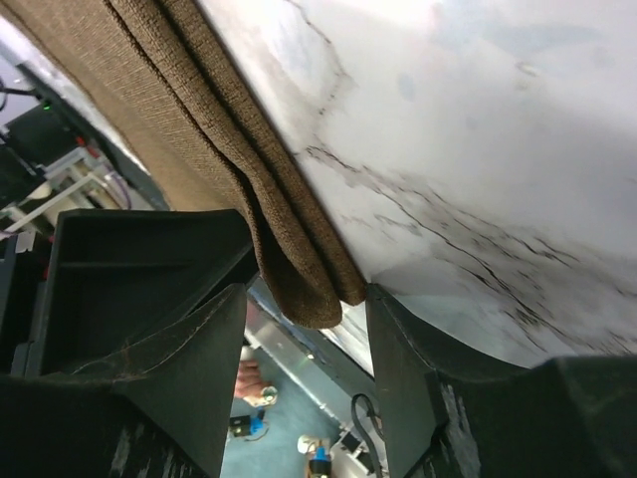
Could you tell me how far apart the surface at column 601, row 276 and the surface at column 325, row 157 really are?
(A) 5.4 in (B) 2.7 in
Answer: (B) 2.7 in
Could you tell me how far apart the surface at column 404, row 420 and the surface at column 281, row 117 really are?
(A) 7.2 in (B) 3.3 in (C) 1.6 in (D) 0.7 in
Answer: (B) 3.3 in
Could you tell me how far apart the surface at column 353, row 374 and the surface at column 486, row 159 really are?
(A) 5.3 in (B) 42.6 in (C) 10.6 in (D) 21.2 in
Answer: (C) 10.6 in
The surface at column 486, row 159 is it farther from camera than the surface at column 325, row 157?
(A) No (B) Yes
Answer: (A) No
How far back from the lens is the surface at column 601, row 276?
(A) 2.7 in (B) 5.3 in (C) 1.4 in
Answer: (A) 2.7 in
